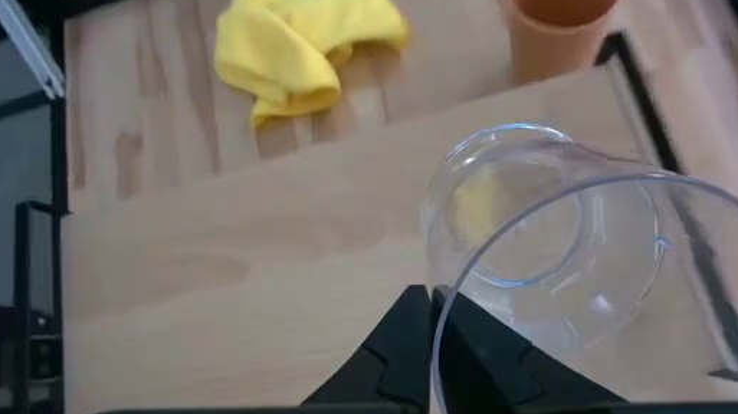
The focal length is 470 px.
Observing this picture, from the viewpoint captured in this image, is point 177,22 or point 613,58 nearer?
point 613,58

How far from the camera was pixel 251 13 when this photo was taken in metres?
0.500

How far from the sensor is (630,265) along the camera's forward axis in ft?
0.559

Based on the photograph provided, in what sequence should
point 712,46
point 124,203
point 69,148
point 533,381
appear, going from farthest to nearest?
point 69,148
point 712,46
point 124,203
point 533,381

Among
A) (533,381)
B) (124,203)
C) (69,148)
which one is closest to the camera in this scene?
(533,381)

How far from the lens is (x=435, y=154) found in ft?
1.019

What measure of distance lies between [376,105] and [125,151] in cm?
29.1

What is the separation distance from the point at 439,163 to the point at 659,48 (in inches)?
12.09

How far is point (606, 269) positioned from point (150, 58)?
1.890 feet

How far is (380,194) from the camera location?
31.1 centimetres

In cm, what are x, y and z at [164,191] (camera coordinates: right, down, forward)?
(-14.6, -1.0, 34.8)

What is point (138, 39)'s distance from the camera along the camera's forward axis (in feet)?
1.951

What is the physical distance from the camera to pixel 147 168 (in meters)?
0.538

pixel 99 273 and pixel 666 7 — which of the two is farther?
pixel 666 7

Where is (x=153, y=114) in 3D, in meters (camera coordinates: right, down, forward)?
(-0.246, -0.106, 0.558)

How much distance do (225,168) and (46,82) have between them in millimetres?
265

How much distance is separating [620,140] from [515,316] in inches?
6.87

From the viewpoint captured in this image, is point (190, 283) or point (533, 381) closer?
point (533, 381)

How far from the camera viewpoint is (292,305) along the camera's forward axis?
11.96 inches

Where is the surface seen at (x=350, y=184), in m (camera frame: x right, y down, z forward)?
(-0.012, -0.015, 0.318)

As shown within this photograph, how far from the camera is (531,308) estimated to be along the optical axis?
17.1 cm

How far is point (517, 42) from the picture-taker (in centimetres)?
40.0

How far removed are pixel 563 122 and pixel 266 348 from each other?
0.783 ft
